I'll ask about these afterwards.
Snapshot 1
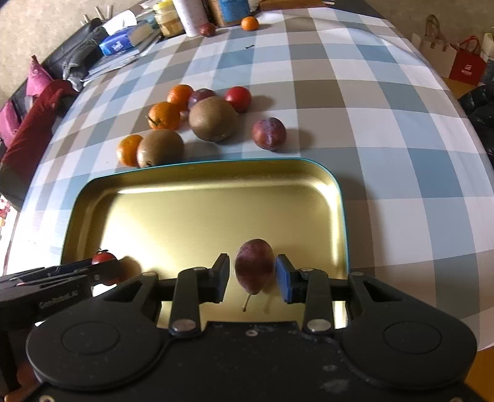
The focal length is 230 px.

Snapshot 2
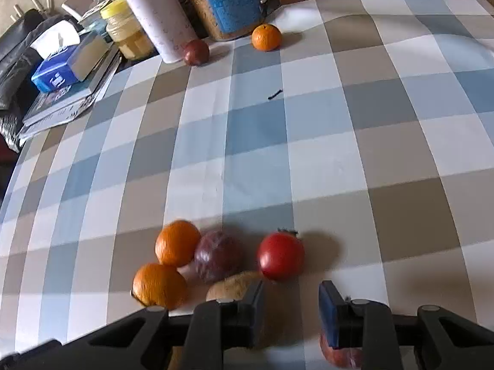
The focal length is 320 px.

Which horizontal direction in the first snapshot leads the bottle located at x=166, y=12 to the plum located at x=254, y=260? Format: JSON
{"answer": "right"}

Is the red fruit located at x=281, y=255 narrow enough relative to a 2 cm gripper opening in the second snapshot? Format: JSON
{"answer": false}

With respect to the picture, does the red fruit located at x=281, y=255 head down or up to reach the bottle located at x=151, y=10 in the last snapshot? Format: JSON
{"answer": "up"}

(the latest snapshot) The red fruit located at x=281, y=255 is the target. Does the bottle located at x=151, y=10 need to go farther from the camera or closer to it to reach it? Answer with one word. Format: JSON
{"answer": "closer"}

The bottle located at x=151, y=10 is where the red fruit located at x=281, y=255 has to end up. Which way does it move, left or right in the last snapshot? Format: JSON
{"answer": "left"}

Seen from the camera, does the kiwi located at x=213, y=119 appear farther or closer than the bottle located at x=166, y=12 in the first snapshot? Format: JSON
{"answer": "closer"}

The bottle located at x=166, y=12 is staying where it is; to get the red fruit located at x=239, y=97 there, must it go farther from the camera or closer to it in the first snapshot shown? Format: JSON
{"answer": "farther"}

